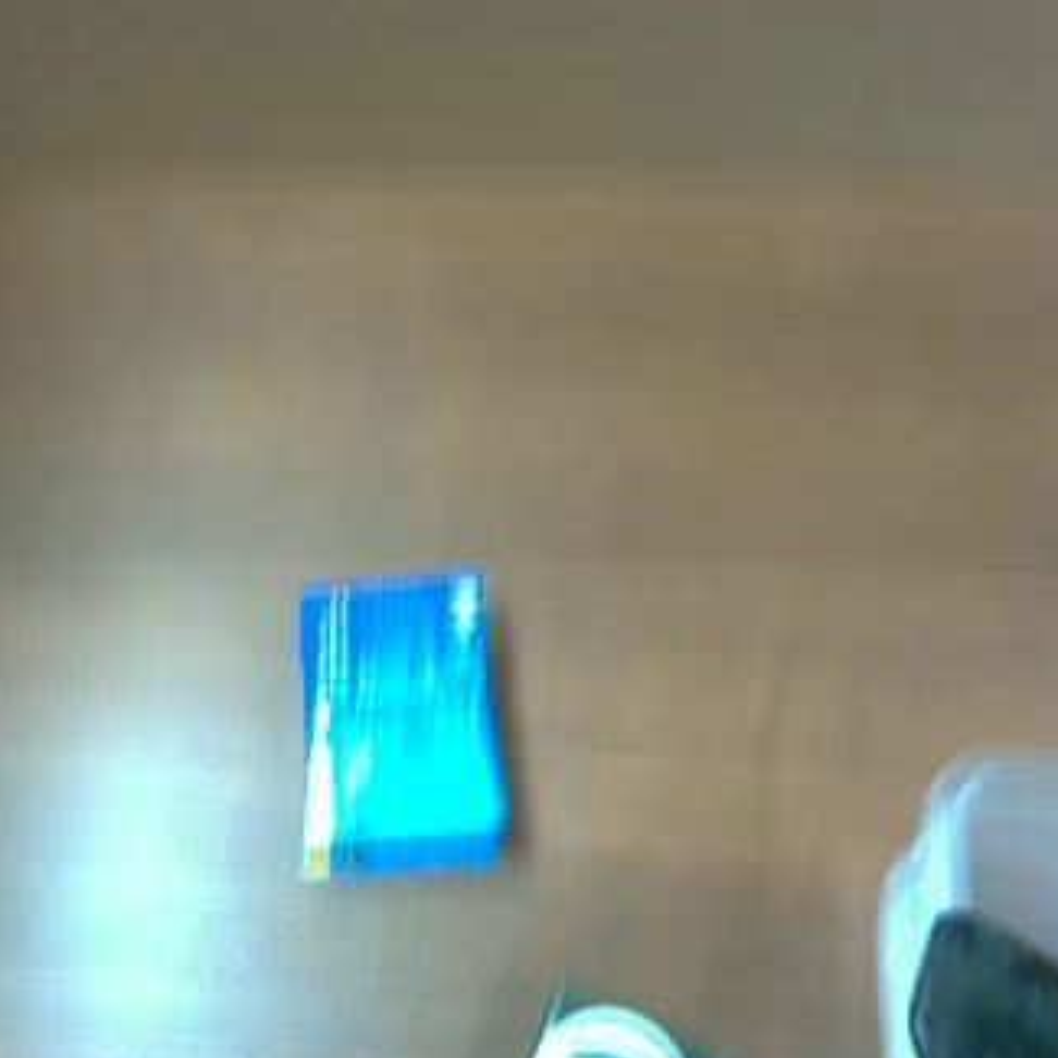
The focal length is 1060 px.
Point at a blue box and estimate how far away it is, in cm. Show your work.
Position in the image: (403, 749)
Edge pixels: (384, 579), (407, 868)
Size in pixels = sqrt((407 - 384)^2 + (868 - 579)^2) = 290 px
Real size ≈ 12.6 cm
Depth = focal length * real size / size in pixels = 1060 * 12.6 / 290 = 46.1 cm
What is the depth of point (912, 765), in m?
0.435
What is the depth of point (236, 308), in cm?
60.4
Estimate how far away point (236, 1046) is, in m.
0.420
